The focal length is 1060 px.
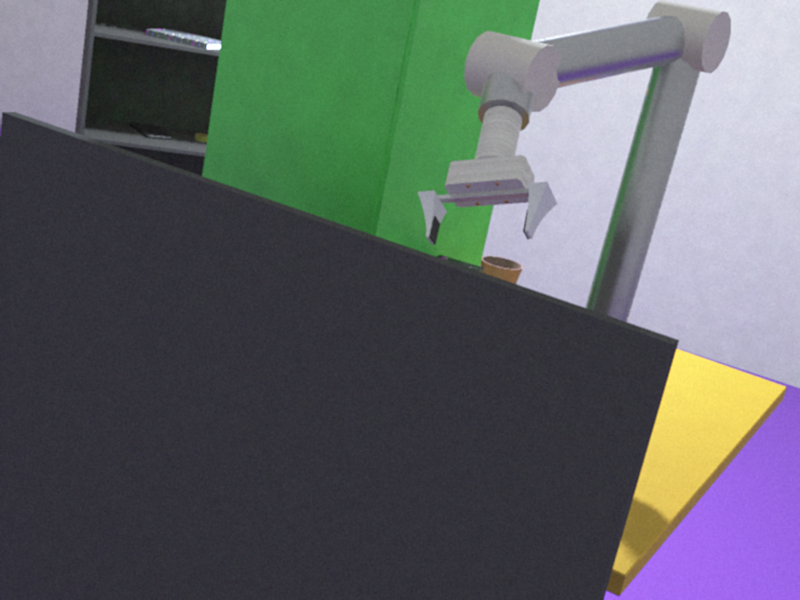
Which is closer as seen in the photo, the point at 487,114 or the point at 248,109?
the point at 487,114

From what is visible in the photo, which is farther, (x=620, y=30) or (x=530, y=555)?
(x=620, y=30)

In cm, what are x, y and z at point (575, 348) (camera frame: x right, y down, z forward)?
(17.4, 4.8, 104.7)

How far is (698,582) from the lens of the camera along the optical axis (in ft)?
8.91

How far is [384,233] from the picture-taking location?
1.47 meters

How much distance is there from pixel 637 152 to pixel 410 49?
32.5 cm

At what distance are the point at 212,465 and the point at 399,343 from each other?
1.085 ft

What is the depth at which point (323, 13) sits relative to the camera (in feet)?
4.79

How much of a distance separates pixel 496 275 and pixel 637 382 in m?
1.09

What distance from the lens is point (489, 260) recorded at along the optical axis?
217.1 centimetres

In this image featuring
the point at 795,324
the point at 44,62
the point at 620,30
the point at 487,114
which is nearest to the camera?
the point at 487,114

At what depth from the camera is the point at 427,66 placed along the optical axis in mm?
1417

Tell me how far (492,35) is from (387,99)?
21.3 centimetres

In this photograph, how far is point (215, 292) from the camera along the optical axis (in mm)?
1274

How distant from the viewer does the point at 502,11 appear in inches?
59.32

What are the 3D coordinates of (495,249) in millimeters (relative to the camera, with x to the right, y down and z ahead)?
(444, -235, 4928)

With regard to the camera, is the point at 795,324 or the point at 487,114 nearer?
the point at 487,114

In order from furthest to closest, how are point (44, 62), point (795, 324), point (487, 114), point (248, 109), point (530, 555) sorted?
point (44, 62), point (795, 324), point (248, 109), point (487, 114), point (530, 555)

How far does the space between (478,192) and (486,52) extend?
181mm

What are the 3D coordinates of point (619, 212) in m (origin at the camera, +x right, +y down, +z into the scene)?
(0.291, -0.116, 1.404)

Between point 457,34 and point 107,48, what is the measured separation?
1684mm

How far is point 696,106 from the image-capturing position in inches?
173.30

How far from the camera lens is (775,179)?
14.156ft
